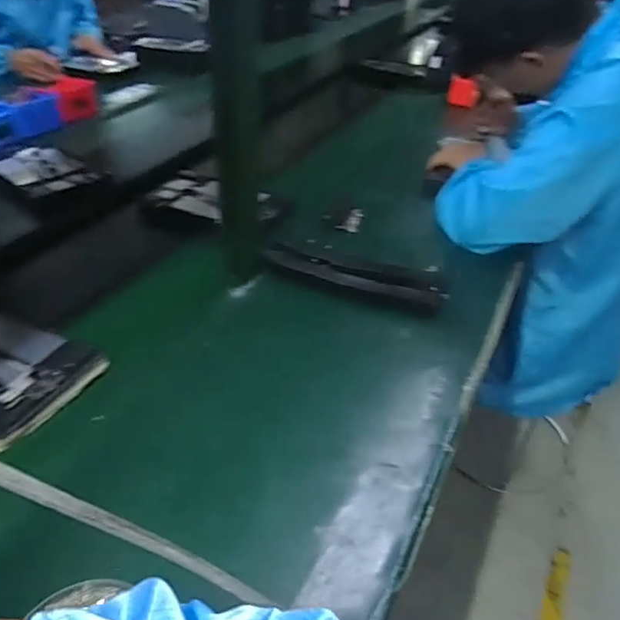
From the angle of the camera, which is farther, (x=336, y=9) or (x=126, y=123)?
(x=336, y=9)

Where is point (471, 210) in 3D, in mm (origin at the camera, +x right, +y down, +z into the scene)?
(255, -155, 841)

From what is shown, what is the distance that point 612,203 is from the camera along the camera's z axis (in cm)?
82.7

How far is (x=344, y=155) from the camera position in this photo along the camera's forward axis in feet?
4.188

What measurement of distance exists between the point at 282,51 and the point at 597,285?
1564 millimetres

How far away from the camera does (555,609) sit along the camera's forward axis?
1.133m

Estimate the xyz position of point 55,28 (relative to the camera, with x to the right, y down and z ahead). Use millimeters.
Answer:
(-814, -894, 1718)

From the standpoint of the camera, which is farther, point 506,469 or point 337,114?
point 337,114

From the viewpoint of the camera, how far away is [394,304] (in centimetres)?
73.4

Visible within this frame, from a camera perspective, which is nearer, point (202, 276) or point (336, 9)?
point (202, 276)

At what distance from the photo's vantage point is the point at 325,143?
1351 mm

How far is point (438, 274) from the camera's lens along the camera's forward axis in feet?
2.582

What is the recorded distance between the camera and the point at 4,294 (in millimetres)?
794

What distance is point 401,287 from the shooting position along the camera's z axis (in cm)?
74.8

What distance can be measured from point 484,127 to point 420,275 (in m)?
0.532

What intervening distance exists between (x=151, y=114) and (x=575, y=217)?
127.5 cm

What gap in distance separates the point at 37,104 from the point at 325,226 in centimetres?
77.2

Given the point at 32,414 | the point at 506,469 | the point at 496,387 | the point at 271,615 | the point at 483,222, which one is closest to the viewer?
the point at 271,615

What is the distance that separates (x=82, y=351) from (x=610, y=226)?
0.810m

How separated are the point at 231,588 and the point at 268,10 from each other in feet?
6.886

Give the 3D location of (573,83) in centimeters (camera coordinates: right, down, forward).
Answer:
(39.1, -33.5, 80.8)

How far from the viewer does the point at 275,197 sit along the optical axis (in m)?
0.981

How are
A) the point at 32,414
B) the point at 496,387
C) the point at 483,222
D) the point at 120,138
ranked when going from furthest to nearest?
the point at 120,138, the point at 496,387, the point at 483,222, the point at 32,414
